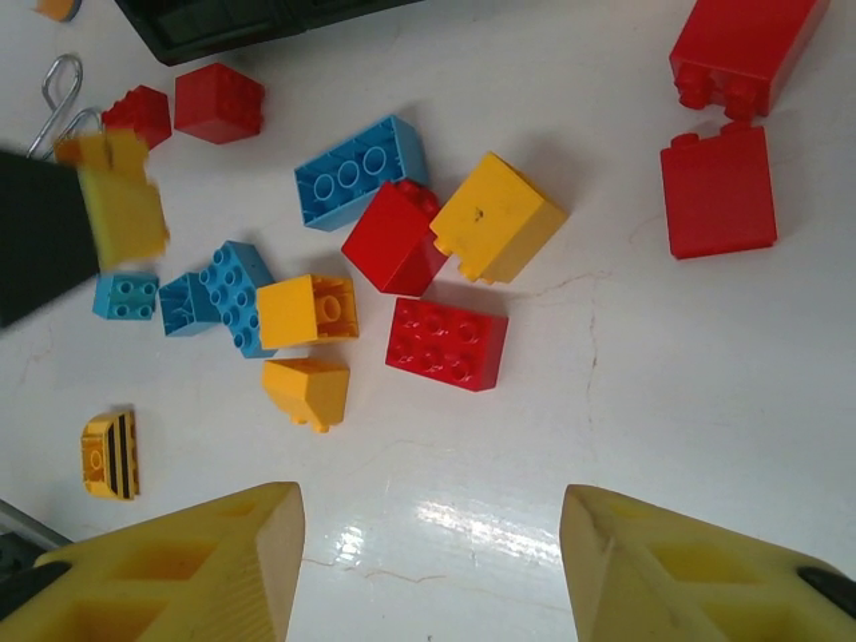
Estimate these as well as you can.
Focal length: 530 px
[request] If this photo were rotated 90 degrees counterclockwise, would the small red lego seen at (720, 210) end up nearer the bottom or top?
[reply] top
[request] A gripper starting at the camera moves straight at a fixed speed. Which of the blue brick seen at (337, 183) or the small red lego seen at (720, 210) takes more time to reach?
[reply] the blue brick
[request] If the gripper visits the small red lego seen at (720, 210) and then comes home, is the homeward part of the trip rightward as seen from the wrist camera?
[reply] no
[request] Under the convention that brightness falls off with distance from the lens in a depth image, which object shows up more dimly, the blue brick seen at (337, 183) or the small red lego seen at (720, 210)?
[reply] the blue brick
